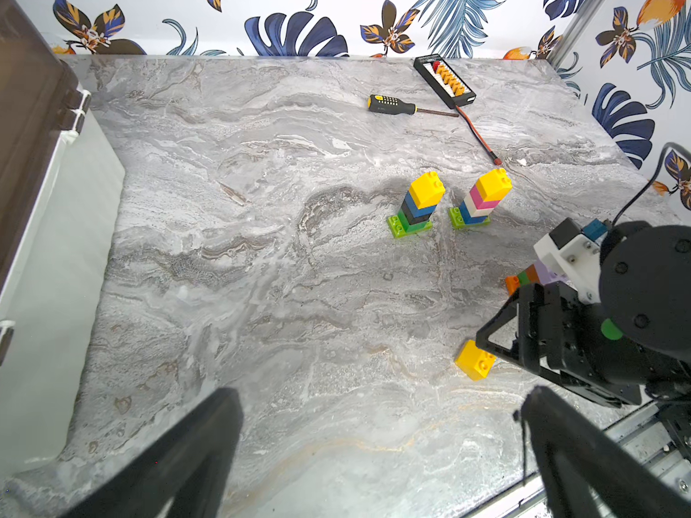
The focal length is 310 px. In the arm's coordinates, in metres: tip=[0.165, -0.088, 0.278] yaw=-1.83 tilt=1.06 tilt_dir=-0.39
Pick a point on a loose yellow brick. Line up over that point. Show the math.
Loose yellow brick: pixel (474, 359)
Going straight down, the gripper lands at: (325, 432)
Gap right in the image ≈ 0.165 m
Gap up in the image ≈ 0.069 m
Image right, in the arm's axes = (cos(yaw), sin(yaw)) = (cos(-1.83), sin(-1.83)) = (-0.256, -0.967)
Image up, in the arm's axes = (-sin(yaw), cos(yaw)) = (0.967, -0.256)
Move = gap right * image right + gap up * image up = 0.165 * (-0.256, -0.967) + 0.069 * (0.967, -0.256) = (0.024, -0.177) m
New position = tip + move = (0.165, -0.088) + (0.024, -0.177) = (0.189, -0.265) m
Distance to move = sqrt(0.024^2 + (-0.177)^2) = 0.179 m
Lined up before moving (within 0.02 m)? 0.179 >= 0.02, so no
